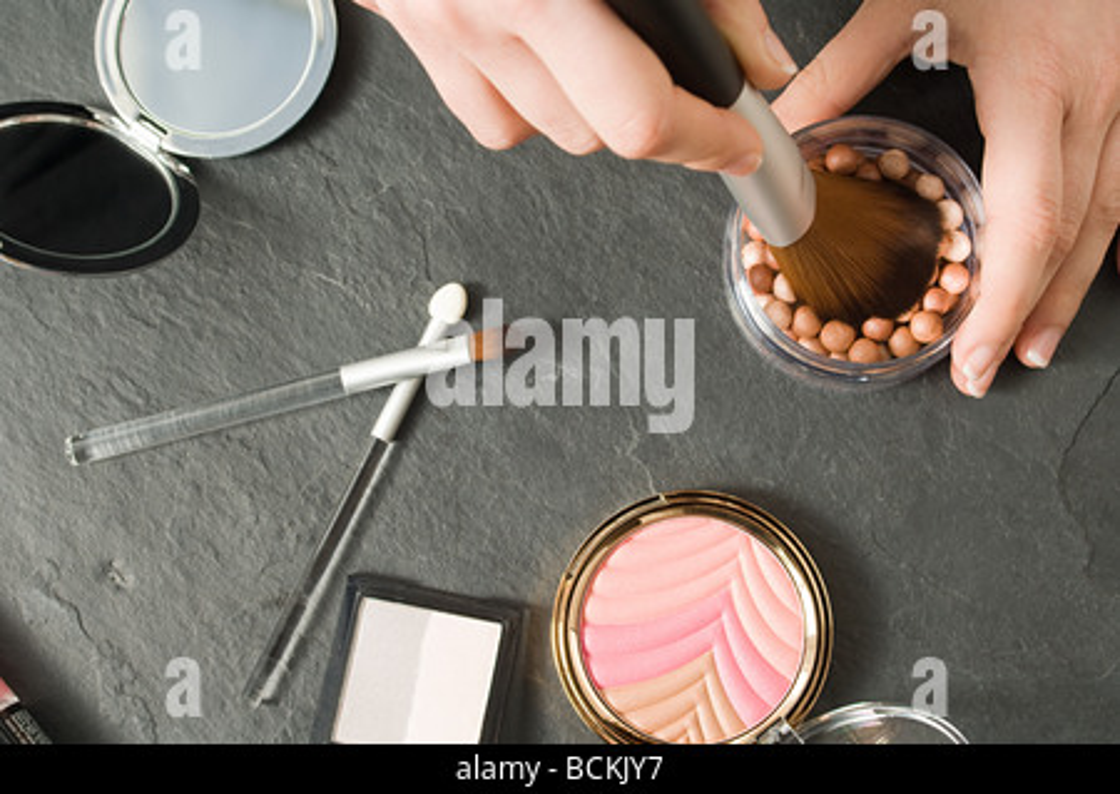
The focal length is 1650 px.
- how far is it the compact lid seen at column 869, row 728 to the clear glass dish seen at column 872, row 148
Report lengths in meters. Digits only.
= 0.159
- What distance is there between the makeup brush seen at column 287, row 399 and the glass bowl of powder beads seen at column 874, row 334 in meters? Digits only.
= 0.167
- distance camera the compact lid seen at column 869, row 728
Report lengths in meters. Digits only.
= 0.442
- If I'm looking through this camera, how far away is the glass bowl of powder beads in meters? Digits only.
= 0.452
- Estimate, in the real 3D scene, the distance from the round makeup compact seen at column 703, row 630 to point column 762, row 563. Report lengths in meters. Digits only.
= 0.025
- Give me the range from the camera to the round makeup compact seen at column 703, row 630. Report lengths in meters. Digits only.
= 0.461
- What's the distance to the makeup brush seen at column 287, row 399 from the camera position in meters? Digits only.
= 0.474
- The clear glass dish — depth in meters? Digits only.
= 0.459
